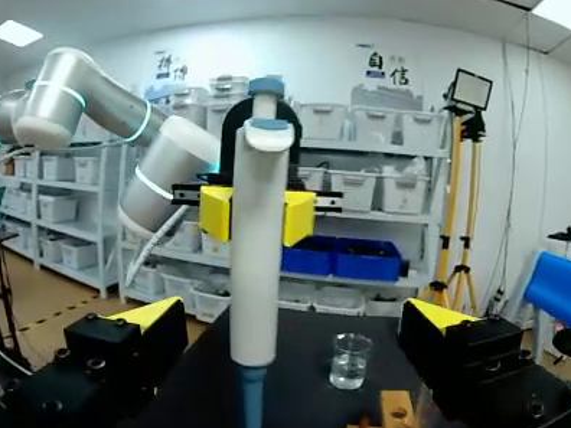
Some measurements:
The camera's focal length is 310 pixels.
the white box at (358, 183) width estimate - 0.24m
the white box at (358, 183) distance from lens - 1.76m
